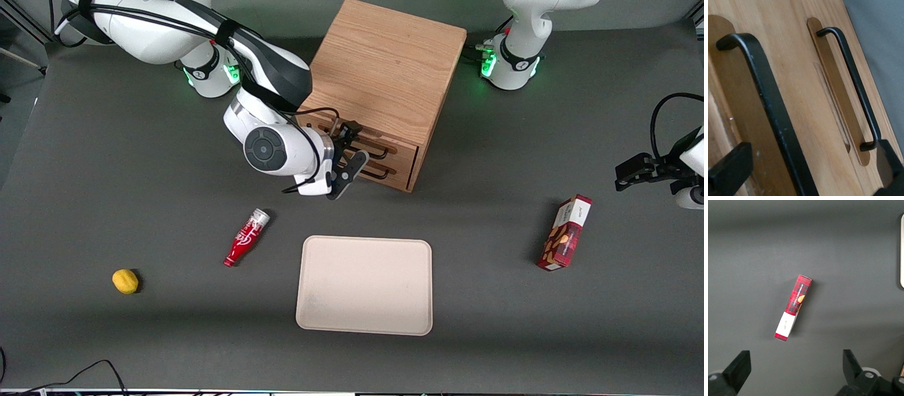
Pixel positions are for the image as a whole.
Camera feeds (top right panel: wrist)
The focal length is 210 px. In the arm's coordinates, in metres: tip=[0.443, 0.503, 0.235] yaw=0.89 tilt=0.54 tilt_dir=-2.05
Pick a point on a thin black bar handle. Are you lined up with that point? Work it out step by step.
Thin black bar handle: at (765, 87)
Spot straight below the gripper: (812, 143)
Gap right in the image ≈ -0.020 m
Gap up in the image ≈ 0.047 m
Image right, in the arm's axes = (cos(yaw), sin(yaw)) = (cos(0.89), sin(0.89)) = (0.629, 0.777)
Image up, in the arm's axes = (-sin(yaw), cos(yaw)) = (-0.777, 0.629)
Move = gap right × image right + gap up × image up = -0.020 × (0.629, 0.777) + 0.047 × (-0.777, 0.629) = (-0.049, 0.014) m
Goal = tip + move = (0.443, 0.503) + (-0.049, 0.014) = (0.394, 0.517) m
Distance to move = √((-0.049)² + 0.014²) = 0.051 m
Lined up (within 0.02 m)? 0.051 ≥ 0.02, so no
